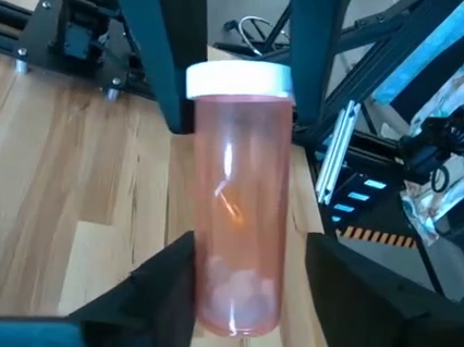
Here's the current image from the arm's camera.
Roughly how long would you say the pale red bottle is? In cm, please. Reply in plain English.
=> Around 7.3 centimetres long.
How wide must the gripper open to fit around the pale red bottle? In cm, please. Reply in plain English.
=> Close to 2.6 centimetres.
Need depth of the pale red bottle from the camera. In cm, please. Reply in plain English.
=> 9.3 centimetres, roughly.
